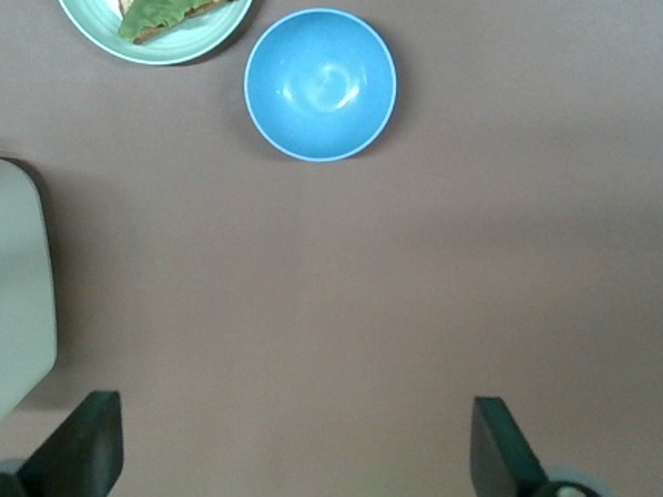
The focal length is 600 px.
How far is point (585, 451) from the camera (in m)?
0.66
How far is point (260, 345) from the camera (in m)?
0.65
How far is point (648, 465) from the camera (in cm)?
65.9
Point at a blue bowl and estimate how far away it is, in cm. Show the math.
Position in the image: (321, 86)
Opposite edges: (244, 85), (395, 85)
Size in the image = 395 − 244 = 151 px
True size ≈ 13.5 cm
Depth = focal length × true size / size in the image = 600 × 13.5 / 151 = 53.6 cm
